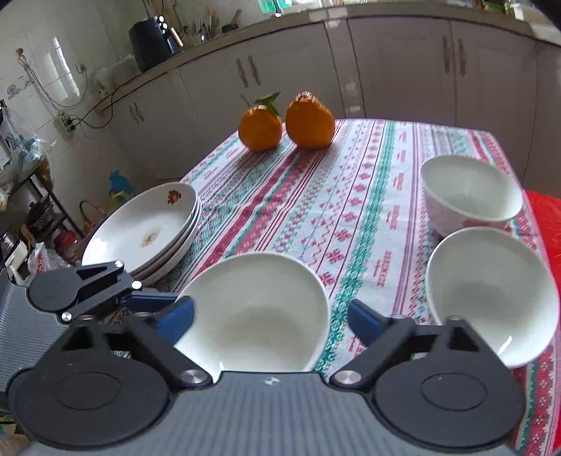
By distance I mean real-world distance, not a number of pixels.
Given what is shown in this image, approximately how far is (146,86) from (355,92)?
1.11 metres

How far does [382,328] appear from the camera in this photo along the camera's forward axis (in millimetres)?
95

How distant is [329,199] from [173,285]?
20.7cm

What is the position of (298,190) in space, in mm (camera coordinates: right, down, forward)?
(35, -66, 338)

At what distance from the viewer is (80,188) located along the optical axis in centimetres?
140.9

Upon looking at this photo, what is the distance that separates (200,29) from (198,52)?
54.0cm

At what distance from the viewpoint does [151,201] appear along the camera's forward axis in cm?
36.7

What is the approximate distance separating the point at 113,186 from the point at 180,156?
1.655 feet

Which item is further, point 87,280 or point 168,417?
point 87,280

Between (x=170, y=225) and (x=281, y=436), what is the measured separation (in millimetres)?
324

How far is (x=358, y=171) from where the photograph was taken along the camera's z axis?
33.5cm

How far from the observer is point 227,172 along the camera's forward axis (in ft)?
1.43

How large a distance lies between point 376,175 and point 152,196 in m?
0.33

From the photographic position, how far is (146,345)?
0.218 ft

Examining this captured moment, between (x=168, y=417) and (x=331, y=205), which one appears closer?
(x=168, y=417)

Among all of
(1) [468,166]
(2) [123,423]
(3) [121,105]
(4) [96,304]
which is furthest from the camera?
(3) [121,105]

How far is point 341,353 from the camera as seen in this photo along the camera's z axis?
17.4 cm

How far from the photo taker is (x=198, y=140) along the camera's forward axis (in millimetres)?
1345

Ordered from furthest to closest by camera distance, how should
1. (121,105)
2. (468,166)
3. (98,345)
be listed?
(121,105), (468,166), (98,345)

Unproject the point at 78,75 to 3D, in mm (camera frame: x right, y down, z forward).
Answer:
(-1342, -1150, 1163)

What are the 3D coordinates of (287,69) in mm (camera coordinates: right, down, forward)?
(66, -689, 893)

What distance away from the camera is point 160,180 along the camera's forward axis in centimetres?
173.7

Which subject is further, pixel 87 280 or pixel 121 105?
pixel 121 105
